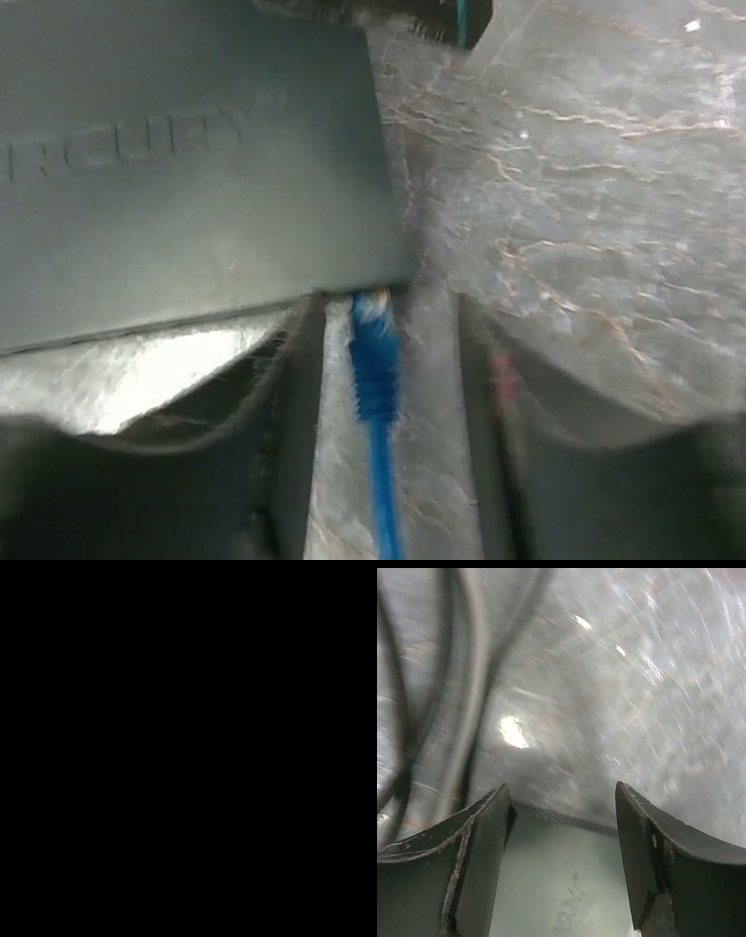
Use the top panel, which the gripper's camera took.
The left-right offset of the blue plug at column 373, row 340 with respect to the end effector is 0.5 cm left.
